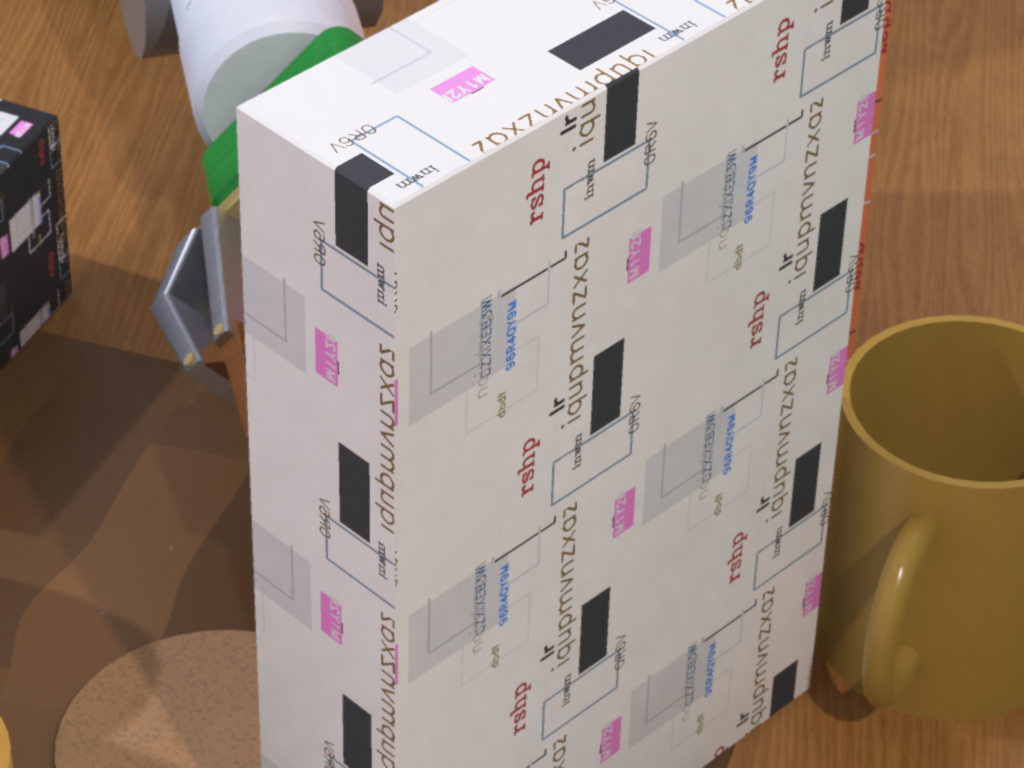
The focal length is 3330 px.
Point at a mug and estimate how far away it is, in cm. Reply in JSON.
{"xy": [927, 526], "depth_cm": 101.4}
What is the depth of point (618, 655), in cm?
97.8
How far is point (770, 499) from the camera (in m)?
0.999
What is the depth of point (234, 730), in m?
1.055
